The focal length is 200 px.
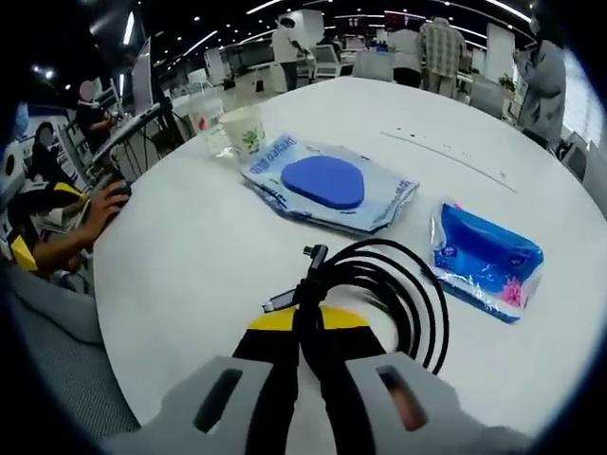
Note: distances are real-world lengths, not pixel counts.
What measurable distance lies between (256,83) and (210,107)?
15.730ft

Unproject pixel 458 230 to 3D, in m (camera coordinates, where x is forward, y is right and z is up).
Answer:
(0.145, 0.138, -0.007)

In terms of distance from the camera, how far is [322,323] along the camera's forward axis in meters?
0.089

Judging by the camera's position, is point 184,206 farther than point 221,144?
No

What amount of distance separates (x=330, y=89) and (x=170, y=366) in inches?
32.15

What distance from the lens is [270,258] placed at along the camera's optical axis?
0.186 m

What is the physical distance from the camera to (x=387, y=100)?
0.484m

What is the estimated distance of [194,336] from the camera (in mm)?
137

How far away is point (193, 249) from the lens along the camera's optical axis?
0.669 ft

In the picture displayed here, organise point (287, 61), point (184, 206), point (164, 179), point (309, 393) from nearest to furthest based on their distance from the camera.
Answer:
point (309, 393) < point (184, 206) < point (164, 179) < point (287, 61)

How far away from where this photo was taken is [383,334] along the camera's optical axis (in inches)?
5.00

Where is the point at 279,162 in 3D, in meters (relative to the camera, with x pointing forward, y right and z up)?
(0.270, -0.039, 0.086)

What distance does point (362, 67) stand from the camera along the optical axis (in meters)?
1.676

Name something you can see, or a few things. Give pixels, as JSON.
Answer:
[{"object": "black cable", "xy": [398, 284]}]

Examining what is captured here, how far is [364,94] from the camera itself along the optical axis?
53.6 centimetres

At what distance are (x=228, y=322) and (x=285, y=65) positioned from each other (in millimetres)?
3840

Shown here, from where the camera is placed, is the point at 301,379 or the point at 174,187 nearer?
the point at 301,379

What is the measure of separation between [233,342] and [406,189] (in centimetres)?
23.0
